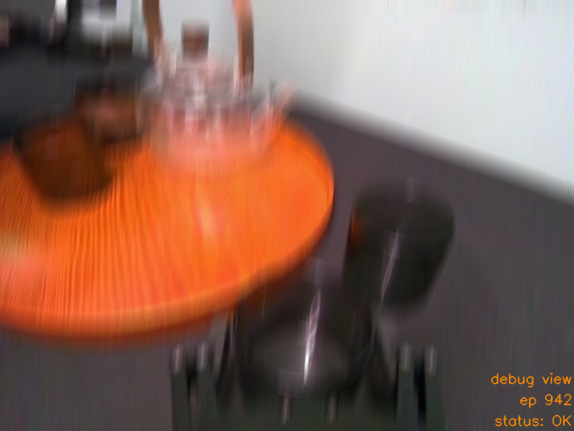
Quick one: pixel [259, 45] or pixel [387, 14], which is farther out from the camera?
Pixel [259, 45].
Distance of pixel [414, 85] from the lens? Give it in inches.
Around 16.9 inches.
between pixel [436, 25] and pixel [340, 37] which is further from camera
Pixel [340, 37].
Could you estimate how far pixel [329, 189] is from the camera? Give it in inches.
Around 12.7 inches.
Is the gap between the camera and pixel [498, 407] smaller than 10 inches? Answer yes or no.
Yes.
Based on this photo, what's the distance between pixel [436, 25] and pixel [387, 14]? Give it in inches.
Around 2.4 inches.
